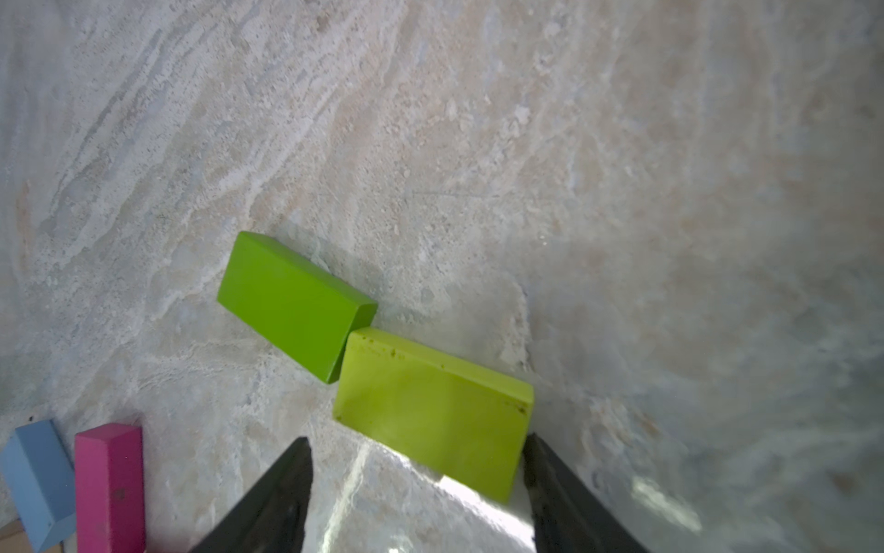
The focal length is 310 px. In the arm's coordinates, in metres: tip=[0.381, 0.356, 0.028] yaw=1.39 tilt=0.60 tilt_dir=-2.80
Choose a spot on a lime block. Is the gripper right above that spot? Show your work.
Lime block: pixel (431, 411)
Going straight down, the gripper lands at: (425, 452)
Gap right in the picture ≈ 0.002 m
Gap up in the picture ≈ 0.012 m
Picture right, in the arm's axes = (cos(yaw), sin(yaw)) = (cos(1.39), sin(1.39)) = (0.180, 0.984)
Picture up, in the arm's axes = (-sin(yaw), cos(yaw)) = (-0.984, 0.180)
Move = gap right * picture right + gap up * picture up = 0.002 * (0.180, 0.984) + 0.012 * (-0.984, 0.180) = (-0.011, 0.004) m
Target = tip + move = (0.381, 0.356) + (-0.011, 0.004) = (0.370, 0.360) m
Length of the move = sqrt((-0.011)^2 + 0.004^2) = 0.012 m
Lined up (within 0.02 m)? 0.012 < 0.02, so yes
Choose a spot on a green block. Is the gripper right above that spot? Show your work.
Green block: pixel (291, 305)
Going straight down, the gripper lands at: (425, 452)
Gap right in the picture ≈ -0.051 m
Gap up in the picture ≈ 0.041 m
Picture right, in the arm's axes = (cos(yaw), sin(yaw)) = (cos(1.39), sin(1.39)) = (0.180, 0.984)
Picture up, in the arm's axes = (-sin(yaw), cos(yaw)) = (-0.984, 0.180)
Move = gap right * picture right + gap up * picture up = -0.051 * (0.180, 0.984) + 0.041 * (-0.984, 0.180) = (-0.050, -0.043) m
Target = tip + move = (0.381, 0.356) + (-0.050, -0.043) = (0.331, 0.313) m
Length of the move = sqrt((-0.050)^2 + (-0.043)^2) = 0.066 m
Lined up (within 0.02 m)? 0.066 >= 0.02, so no
